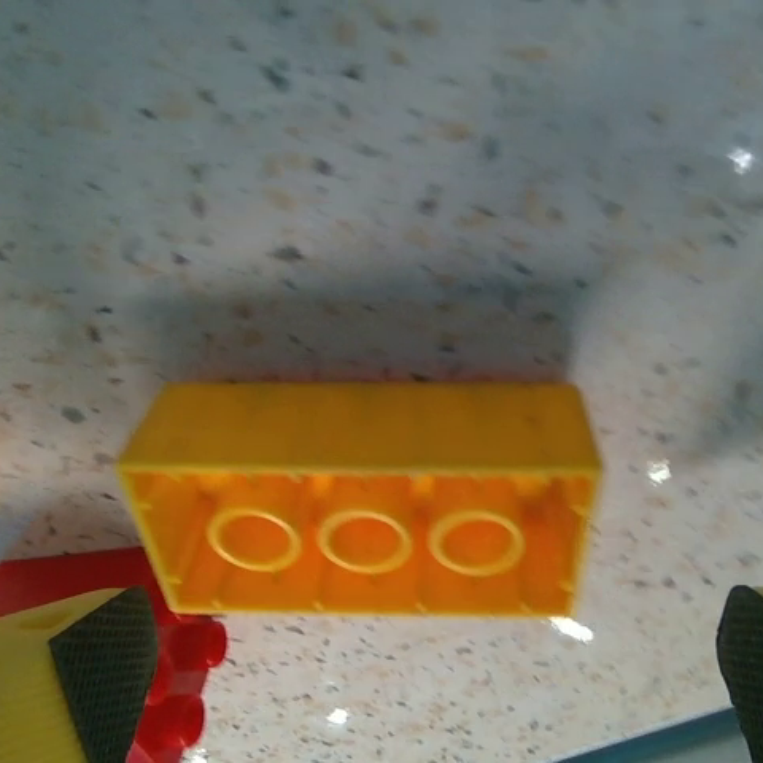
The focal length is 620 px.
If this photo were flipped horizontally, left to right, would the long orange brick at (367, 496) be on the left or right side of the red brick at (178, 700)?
left
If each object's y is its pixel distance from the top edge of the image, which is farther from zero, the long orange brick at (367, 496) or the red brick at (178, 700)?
the red brick
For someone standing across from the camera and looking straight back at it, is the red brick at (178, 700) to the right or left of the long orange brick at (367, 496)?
right
